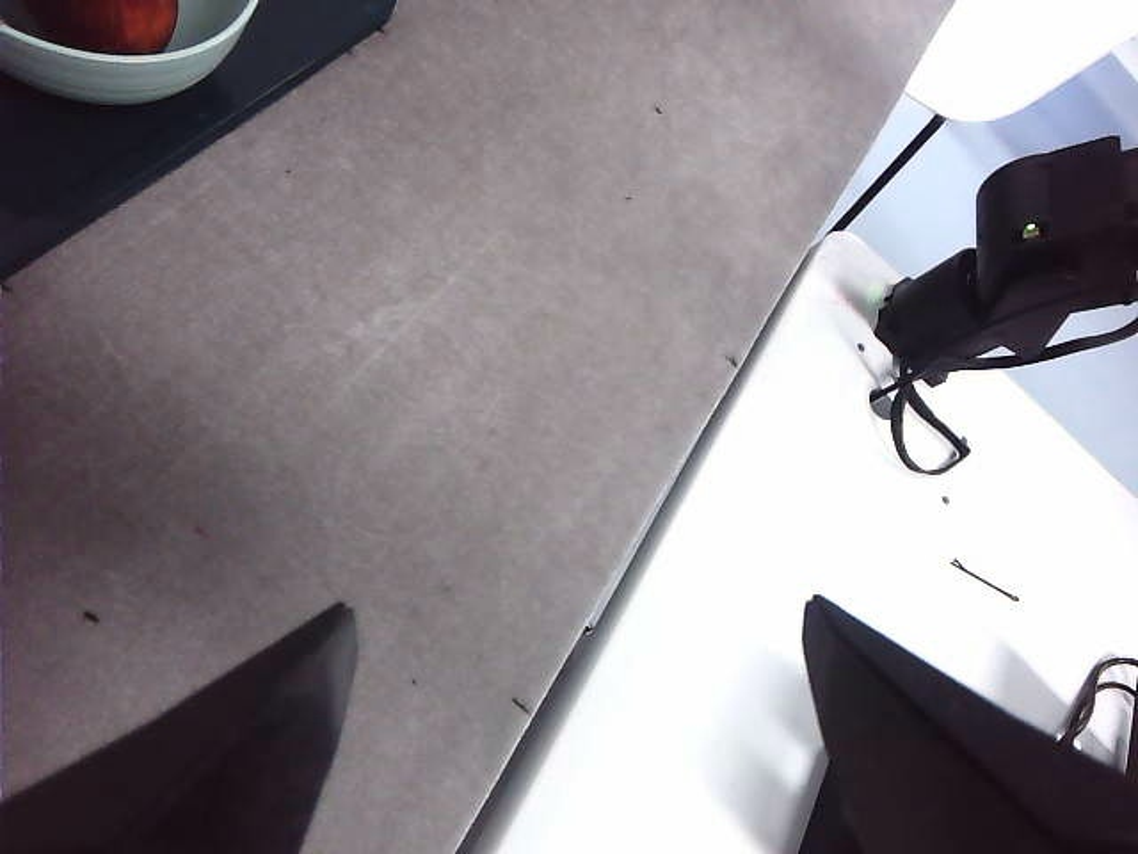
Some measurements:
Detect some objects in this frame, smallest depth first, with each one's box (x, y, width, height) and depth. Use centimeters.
black tray: [0, 0, 395, 281]; 30.8 cm
light gray bowl: [0, 0, 258, 105]; 33.0 cm

